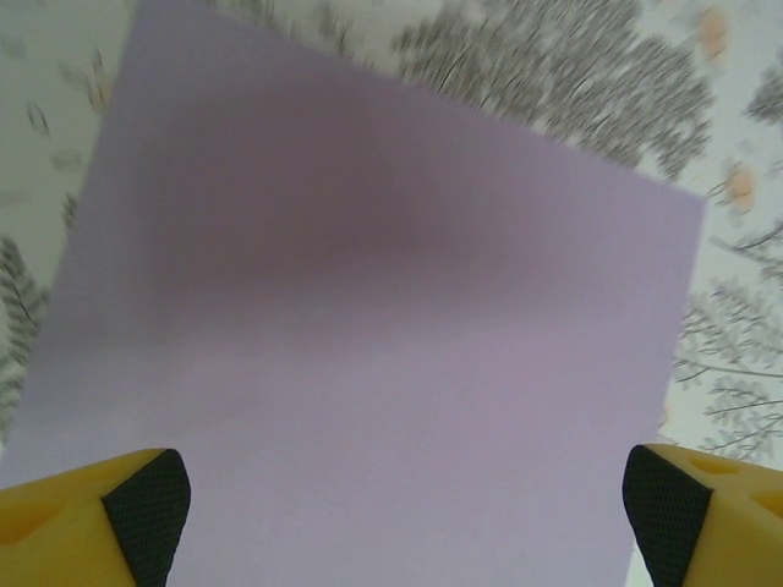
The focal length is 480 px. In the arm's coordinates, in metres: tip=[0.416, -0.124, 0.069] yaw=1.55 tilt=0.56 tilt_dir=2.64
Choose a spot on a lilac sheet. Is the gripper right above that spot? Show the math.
Lilac sheet: at (367, 318)
Going straight down, the gripper lands at: (356, 417)
Error right in the image ≈ 0.003 m
Error up in the image ≈ 0.029 m
Image right, in the arm's axes = (cos(yaw), sin(yaw)) = (cos(1.55), sin(1.55)) = (0.021, 1.000)
Image up, in the arm's axes = (-sin(yaw), cos(yaw)) = (-1.000, 0.021)
Move = error right × image right + error up × image up = 0.003 × (0.021, 1.000) + 0.029 × (-1.000, 0.021) = (-0.029, 0.004) m
Target = tip + move = (0.416, -0.124) + (-0.029, 0.004) = (0.387, -0.120) m
Distance to move = √((-0.029)² + 0.004²) = 0.029 m
Lined up (within 0.02 m)? 0.029 ≥ 0.02, so no
